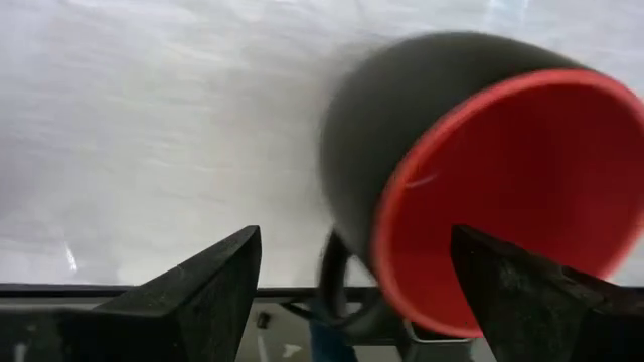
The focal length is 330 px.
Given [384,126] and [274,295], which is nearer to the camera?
[384,126]

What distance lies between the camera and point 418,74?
4.30 inches

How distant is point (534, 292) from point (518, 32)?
6.83 inches

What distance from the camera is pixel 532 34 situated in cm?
18.7

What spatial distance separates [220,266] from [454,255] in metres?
0.071

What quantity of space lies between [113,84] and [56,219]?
3.92 inches

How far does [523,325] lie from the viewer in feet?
0.239

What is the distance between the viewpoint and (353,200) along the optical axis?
0.114m

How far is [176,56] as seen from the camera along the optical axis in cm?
17.1

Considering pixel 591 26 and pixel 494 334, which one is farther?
pixel 591 26

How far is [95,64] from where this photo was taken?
0.168 meters

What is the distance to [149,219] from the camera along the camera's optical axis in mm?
212

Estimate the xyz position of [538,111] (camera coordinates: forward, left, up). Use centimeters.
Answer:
(12.7, -8.4, 2.9)

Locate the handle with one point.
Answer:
(340, 287)

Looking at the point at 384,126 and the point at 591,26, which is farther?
the point at 591,26

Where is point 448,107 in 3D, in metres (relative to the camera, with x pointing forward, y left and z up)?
(0.090, -0.034, 0.021)

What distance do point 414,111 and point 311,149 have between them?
11.0 centimetres

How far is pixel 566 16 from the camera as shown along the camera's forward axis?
7.26 inches
